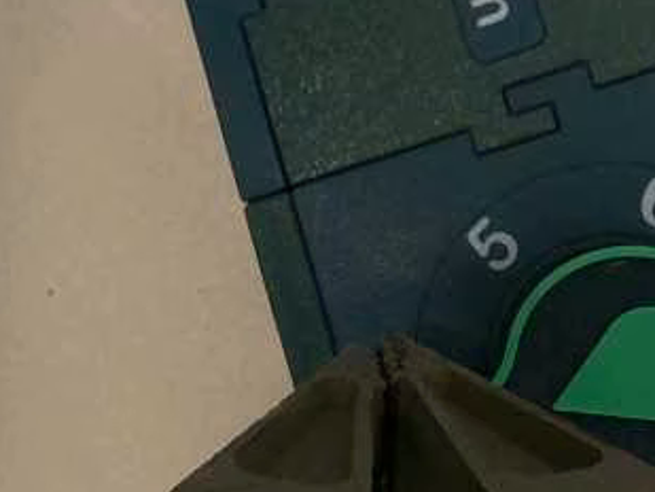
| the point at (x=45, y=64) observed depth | 286 mm. |
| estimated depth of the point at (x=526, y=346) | 153 mm. |
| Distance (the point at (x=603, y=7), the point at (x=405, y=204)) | 52 mm. |
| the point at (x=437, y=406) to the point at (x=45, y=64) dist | 219 mm. |
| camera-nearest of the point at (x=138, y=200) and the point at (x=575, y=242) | The point at (x=575, y=242). |
